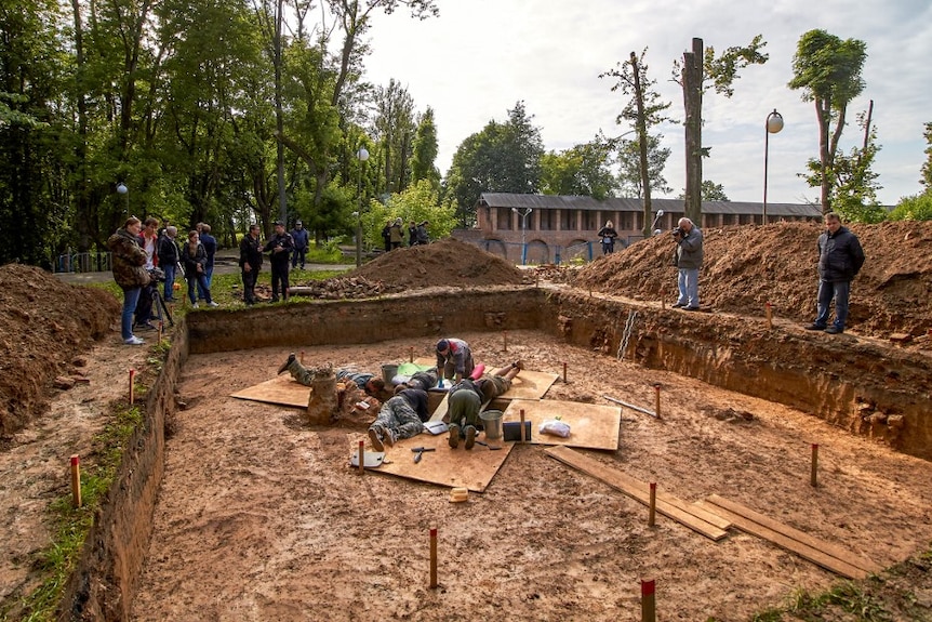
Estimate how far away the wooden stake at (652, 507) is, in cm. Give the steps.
Opposite edges: (653, 481), (651, 527)
Actual size ≈ 38.6 cm
Apparent size = √((653 - 651)² + (527 - 481)²) = 46 px
Focal length ≈ 550 px
Distance = focal length · actual size / apparent size = 550 · 38.6 / 46 = 461.5 cm
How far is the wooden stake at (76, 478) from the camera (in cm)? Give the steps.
Opposite edges: (74, 454), (77, 507)
Actual size ≈ 34.1 cm
Apparent size = √((77 - 74)² + (507 - 454)²) = 53 px
Distance = focal length · actual size / apparent size = 550 · 34.1 / 53 = 353.9 cm
